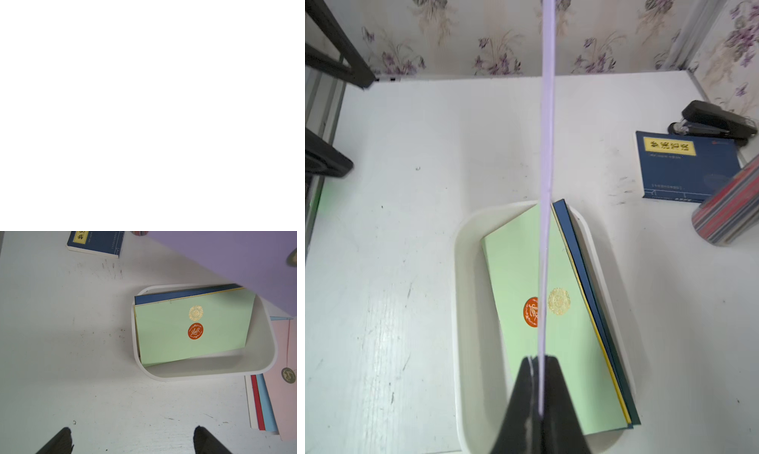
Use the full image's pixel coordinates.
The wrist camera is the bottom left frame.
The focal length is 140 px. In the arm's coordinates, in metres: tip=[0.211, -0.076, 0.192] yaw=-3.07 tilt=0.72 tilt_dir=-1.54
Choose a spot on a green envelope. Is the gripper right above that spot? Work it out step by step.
Green envelope: at (166, 339)
Spot straight below the gripper: (132, 407)
Error right in the picture ≈ 0.059 m
Error up in the picture ≈ 0.112 m
Picture right, in the arm's axes = (cos(yaw), sin(yaw)) = (cos(-3.07), sin(-3.07)) = (-0.997, -0.072)
Picture up, in the arm's axes = (-sin(yaw), cos(yaw)) = (0.072, -0.997)
Move = error right × picture right + error up × picture up = 0.059 × (-0.997, -0.072) + 0.112 × (0.072, -0.997) = (-0.051, -0.116) m
New position = tip + move = (0.211, -0.076) + (-0.051, -0.116) = (0.160, -0.192) m
Distance to move = √((-0.051)² + (-0.116)²) = 0.127 m
Lined up (within 0.02 m)? 0.127 ≥ 0.02, so no
